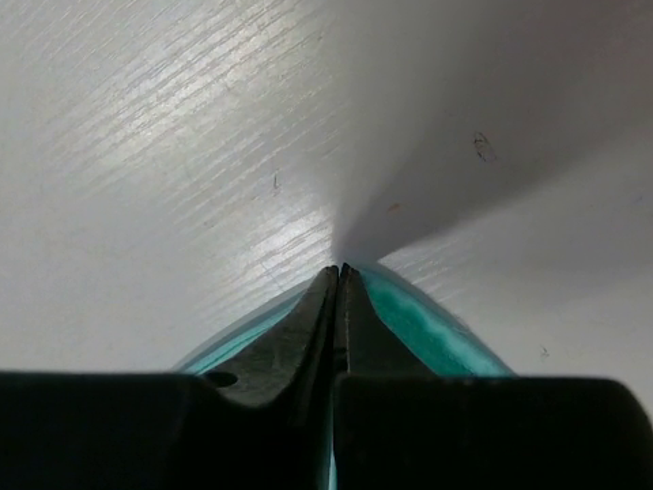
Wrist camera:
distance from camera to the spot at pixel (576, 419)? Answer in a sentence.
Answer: The spot at pixel (576, 419) appears at a camera distance of 1.3 in.
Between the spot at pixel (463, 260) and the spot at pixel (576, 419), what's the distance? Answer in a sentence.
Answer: The segment joining the spot at pixel (463, 260) and the spot at pixel (576, 419) has a length of 4.6 in.
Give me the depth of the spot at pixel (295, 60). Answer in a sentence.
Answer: The spot at pixel (295, 60) is at a depth of 4.7 in.
